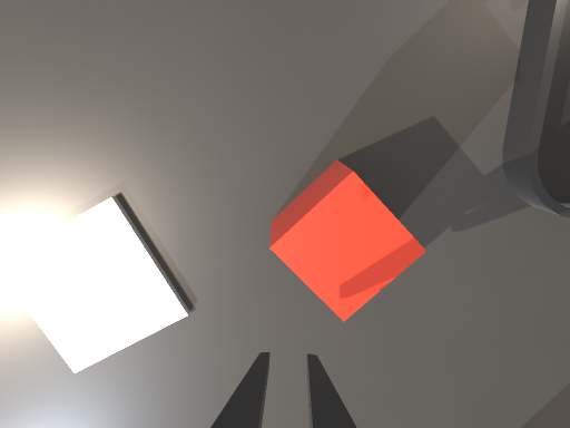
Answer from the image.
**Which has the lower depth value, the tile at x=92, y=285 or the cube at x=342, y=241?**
The cube is the nearer one.

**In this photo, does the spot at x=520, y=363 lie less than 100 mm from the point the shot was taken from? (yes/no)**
No.

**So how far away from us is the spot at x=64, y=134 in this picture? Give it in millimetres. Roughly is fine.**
About 178 mm from the camera.

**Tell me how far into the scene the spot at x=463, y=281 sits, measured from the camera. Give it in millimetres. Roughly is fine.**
197 mm.

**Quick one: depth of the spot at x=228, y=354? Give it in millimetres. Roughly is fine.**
Roughly 204 mm from the viewpoint.

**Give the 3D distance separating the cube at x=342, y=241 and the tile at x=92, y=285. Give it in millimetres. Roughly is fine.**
I get 121 mm.

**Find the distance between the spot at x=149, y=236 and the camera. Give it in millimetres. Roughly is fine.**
About 190 mm.

